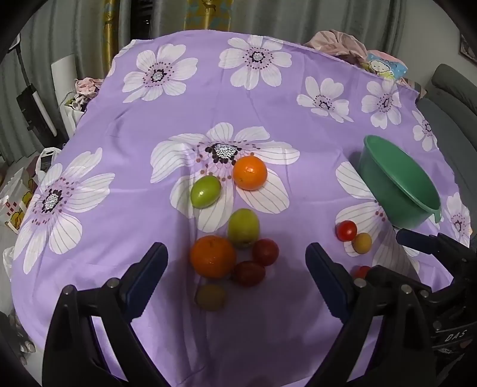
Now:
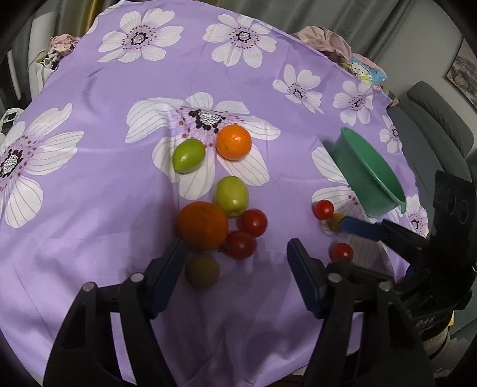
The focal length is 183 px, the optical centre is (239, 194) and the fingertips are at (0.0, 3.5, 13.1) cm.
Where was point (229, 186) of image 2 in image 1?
[239, 219]
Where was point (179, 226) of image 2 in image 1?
[191, 258]
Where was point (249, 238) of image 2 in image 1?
[258, 268]
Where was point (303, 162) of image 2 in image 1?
[327, 182]
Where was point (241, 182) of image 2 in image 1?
[253, 213]
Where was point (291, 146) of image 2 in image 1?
[314, 166]
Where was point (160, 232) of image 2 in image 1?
[176, 262]
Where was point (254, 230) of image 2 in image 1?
[264, 259]
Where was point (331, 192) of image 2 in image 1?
[357, 210]
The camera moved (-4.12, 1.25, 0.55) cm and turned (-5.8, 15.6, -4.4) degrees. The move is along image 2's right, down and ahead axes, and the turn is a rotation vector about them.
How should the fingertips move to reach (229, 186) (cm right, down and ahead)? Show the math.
Match in image 1: (239, 219)
Lens distortion: small
Corrected for the turn = (239, 219) rotated by (5.8, -15.6, 4.4) degrees = (187, 199)
Shift in x = 187 - 229 = -42 px
Pixels from centre = 187 - 239 = -52 px
Depth = (focal length * move right - pixels from centre * move ahead) / shift = (183 * (-4.12) - (-52) * 0.55) / (-42) = (-753.96 - (-28.6)) / (-42) = -725.36 / (-42) = 17.3 cm
Right of the camera = (x - centre x) * depth / focal length = (229 - 239) * 17.3 / 183 = -0.9 cm
Down from the camera = (y - centre y) * depth / focal length = (186 - 194) * 17.3 / 183 = -0.8 cm
Offset = (right, down, depth) - fingertips = (-0.9, -0.8, 17.3) - (0.0, 3.5, 13.1) = (-0.9, -4.3, 4.2) cm
Between the fingers? no
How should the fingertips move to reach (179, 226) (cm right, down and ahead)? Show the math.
Match in image 1: (191, 258)
Lens distortion: small
Corrected for the turn = (191, 258) rotated by (5.8, -15.6, 4.4) degrees = (130, 238)
Shift in x = 130 - 179 = -49 px
Pixels from centre = 130 - 239 = -109 px
Depth = (focal length * move right - pixels from centre * move ahead) / shift = (183 * (-4.12) - (-109) * 0.55) / (-49) = (-753.96 - (-59.95)) / (-49) = -694.01 / (-49) = 14.2 cm
Right of the camera ≈ -4.8 cm
Down from the camera ≈ 2.6 cm
Offset = (right, down, depth) - fingertips = (-4.8, 2.6, 14.2) - (0.0, 3.5, 13.1) = (-4.8, -0.9, 1.1) cm
Between the fingers? maybe
